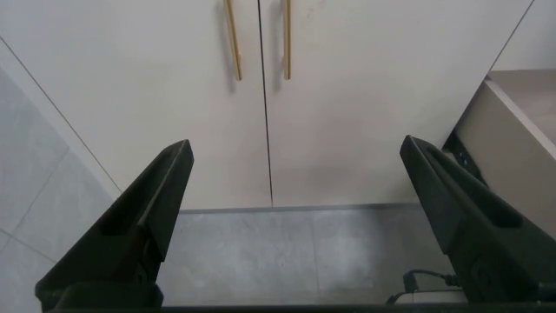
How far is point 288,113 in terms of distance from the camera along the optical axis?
54.3 cm

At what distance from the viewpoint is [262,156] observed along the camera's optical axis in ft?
2.087

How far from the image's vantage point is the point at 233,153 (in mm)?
622

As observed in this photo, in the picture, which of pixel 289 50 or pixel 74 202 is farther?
pixel 74 202

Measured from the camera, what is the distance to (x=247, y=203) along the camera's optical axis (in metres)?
0.779

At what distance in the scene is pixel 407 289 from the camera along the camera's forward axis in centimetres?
59.4

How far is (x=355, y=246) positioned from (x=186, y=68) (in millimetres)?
680

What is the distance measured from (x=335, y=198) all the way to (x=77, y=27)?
664 millimetres

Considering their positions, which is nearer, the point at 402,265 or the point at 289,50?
the point at 289,50

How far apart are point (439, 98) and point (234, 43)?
398 mm

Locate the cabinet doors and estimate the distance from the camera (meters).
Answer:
(348,103), 0.536 meters

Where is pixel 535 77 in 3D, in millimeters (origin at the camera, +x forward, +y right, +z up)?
(513, 473, 147)

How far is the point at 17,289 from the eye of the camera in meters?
0.493

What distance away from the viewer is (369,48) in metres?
0.449

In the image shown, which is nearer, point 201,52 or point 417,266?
point 201,52

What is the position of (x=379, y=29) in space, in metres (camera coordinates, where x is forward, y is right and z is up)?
(0.426, 0.155, 0.195)

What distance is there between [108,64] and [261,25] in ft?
0.812

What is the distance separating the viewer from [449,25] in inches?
16.84
